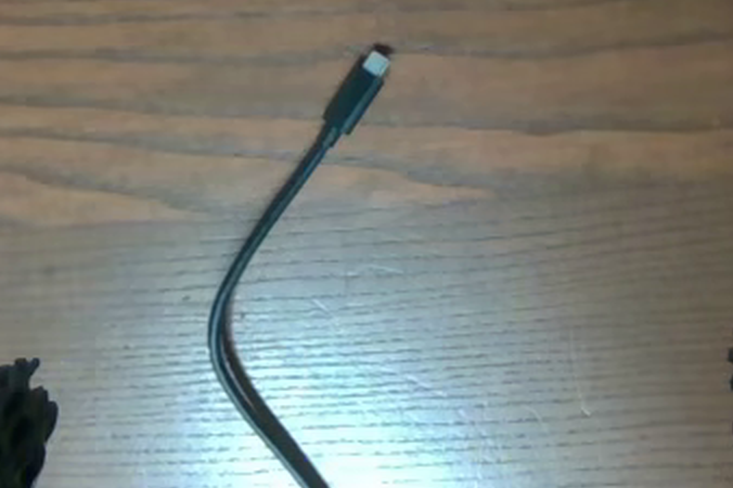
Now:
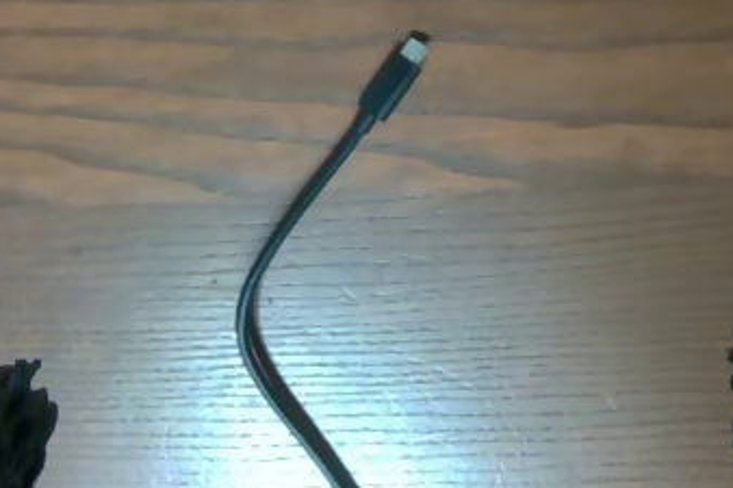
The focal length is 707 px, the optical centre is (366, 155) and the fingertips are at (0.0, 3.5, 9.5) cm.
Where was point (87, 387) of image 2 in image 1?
[66, 405]
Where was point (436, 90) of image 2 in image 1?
[401, 101]
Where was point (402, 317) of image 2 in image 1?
[374, 328]
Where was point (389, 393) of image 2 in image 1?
[363, 404]
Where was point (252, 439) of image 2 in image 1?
[230, 452]
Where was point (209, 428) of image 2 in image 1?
[187, 443]
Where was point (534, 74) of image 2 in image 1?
[499, 83]
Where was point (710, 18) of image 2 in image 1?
[672, 22]
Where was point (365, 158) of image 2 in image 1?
[332, 171]
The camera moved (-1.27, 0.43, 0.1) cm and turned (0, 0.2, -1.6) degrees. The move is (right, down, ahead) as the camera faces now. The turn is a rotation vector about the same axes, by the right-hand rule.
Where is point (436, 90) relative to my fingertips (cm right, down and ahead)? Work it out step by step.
In image 1: (401, 101)
Lens distortion: small
Corrected for the turn = (401, 101) rotated by (0, -0.2, 1.6) degrees = (400, 102)
Shift in x = 400 − 436 = -36 px
Pixels from centre = 400 − 366 = 34 px
Depth = (focal length × move right − pixels from centre × move ahead) / shift = (707 × (-1.27) − 34 × 0.1) / (-36) = (-897.89 − 3.4) / (-36) = -901.29 / (-36) = 25.0 cm
Right of the camera = (x − centre x) × depth / focal length = (436 − 366) × 25.0 / 707 = 2.5 cm
Down from the camera = (y − centre y) × depth / focal length = (90 − 155) × 25.0 / 707 = -2.3 cm
From the fingertips = (right, down, depth) − fingertips = (2.5, -2.3, 25.0) − (0.0, 3.5, 9.5) = (2.5, -5.8, 15.5) cm
Between the fingers? no
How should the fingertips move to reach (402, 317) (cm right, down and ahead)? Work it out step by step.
In image 1: (374, 328)
Lens distortion: small
Corrected for the turn = (374, 328) rotated by (0, -0.2, 1.6) degrees = (367, 328)
Shift in x = 367 − 402 = -35 px
Pixels from centre = 367 − 366 = 1 px
Depth = (focal length × move right − pixels from centre × move ahead) / shift = (707 × (-1.27) − 1 × 0.1) / (-35) = (-897.89 − 0.1) / (-35) = -897.99 / (-35) = 25.7 cm
Right of the camera = (x − centre x) × depth / focal length = (402 − 366) × 25.7 / 707 = 1.3 cm
Down from the camera = (y − centre y) × depth / focal length = (317 − 155) × 25.7 / 707 = 5.9 cm
From the fingertips = (right, down, depth) − fingertips = (1.3, 5.9, 25.7) − (0.0, 3.5, 9.5) = (1.3, 2.4, 16.2) cm
Between the fingers? no
